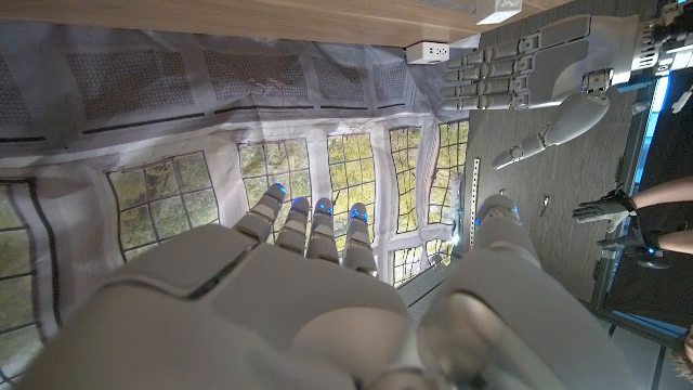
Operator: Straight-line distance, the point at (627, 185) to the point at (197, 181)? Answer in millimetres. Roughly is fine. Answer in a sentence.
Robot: The distance of the point at (627, 185) from the point at (197, 181) is about 2214 millimeters.
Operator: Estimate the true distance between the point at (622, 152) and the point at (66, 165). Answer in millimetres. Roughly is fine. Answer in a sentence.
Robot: The distance of the point at (622, 152) from the point at (66, 165) is about 2425 millimeters.
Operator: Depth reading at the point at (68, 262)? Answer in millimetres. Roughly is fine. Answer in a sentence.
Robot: The point at (68, 262) is at a depth of 407 millimeters.
